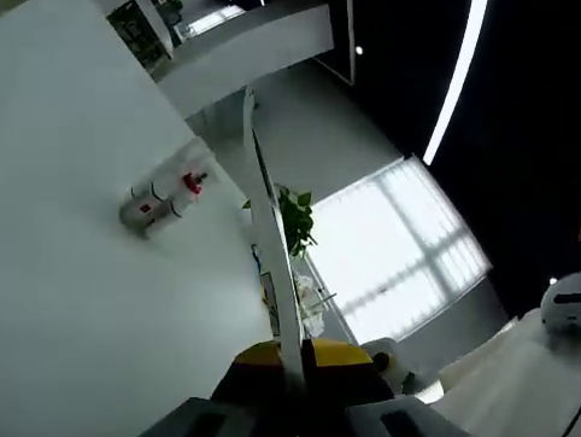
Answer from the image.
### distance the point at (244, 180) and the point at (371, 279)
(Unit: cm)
183.3 centimetres.

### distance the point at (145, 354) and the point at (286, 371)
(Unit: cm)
27.8 centimetres.

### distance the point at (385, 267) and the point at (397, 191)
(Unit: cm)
89.6 centimetres.

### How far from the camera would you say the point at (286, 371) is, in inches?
3.1 inches.

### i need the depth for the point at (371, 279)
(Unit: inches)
98.0 inches.

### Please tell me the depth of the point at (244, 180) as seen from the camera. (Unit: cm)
298.7 centimetres.

